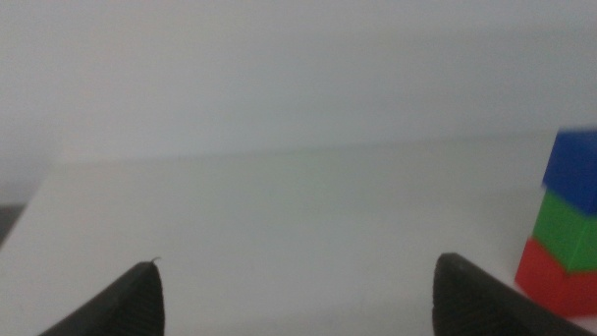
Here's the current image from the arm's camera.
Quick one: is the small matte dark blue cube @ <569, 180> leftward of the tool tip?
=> No
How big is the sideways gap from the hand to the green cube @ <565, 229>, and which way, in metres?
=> Right 0.204 m
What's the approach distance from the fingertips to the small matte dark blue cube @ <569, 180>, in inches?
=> About 7.6 in
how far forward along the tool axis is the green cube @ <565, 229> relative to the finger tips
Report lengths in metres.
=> About 0.189 m
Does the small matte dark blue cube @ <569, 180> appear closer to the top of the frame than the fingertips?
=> Yes
